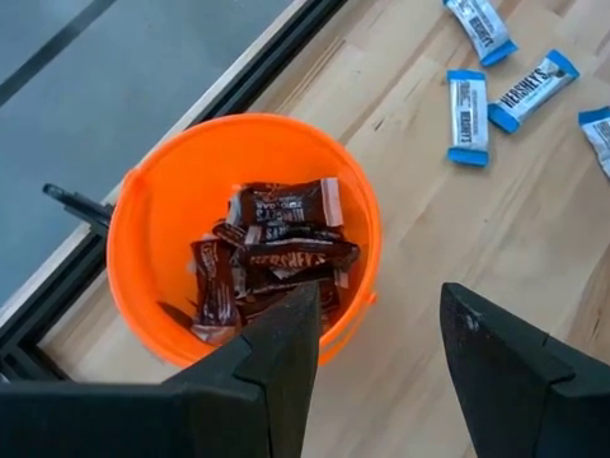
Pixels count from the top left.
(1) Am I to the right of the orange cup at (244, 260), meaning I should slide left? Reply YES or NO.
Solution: YES
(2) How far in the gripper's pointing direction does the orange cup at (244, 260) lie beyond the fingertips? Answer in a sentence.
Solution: Along the tool axis, the orange cup at (244, 260) sits beyond the tool tip by 12.7 centimeters.
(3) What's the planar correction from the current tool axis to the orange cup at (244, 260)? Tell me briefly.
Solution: Move 7.1 centimeters to the left and 4.3 centimeters down.
